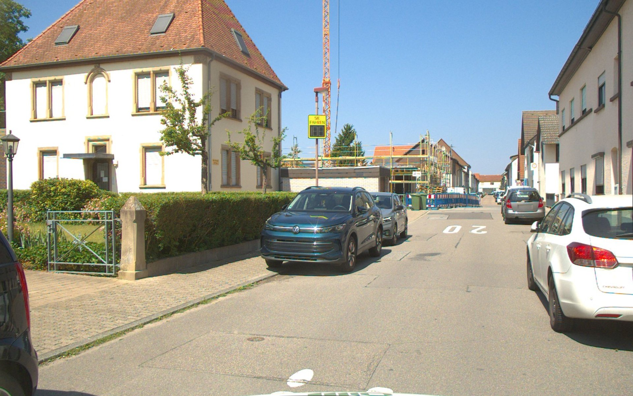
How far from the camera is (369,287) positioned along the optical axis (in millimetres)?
8879

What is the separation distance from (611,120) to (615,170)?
1.67 m

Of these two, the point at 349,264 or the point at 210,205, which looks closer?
the point at 349,264

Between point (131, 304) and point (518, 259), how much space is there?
8.99 metres

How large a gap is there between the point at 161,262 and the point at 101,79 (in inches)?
791

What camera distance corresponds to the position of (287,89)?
34.3 metres

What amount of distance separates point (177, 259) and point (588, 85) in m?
19.9

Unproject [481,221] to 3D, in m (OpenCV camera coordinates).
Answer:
(7.69, 1.22, 25.67)

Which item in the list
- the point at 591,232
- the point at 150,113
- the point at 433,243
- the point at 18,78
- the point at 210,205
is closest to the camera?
the point at 591,232

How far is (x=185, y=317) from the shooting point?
6.86m

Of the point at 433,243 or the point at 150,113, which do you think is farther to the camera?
the point at 150,113

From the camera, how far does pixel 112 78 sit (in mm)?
26449

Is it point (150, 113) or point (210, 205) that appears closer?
point (210, 205)

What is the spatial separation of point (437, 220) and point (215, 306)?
20.7 meters

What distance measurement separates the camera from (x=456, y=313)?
691 centimetres

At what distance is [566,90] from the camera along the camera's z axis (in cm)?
2958

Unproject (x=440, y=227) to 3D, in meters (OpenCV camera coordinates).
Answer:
(5.03, 1.32, 22.52)

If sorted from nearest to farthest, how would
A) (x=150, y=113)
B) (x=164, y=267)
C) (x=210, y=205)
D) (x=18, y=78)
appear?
1. (x=164, y=267)
2. (x=210, y=205)
3. (x=150, y=113)
4. (x=18, y=78)

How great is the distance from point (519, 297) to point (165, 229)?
6108 millimetres

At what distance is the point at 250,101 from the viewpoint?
29867mm

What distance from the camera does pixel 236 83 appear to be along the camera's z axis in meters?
28.5

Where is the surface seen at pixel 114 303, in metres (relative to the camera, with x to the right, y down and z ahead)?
(-2.87, 1.43, 7.38)

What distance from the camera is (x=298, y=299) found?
8.00m
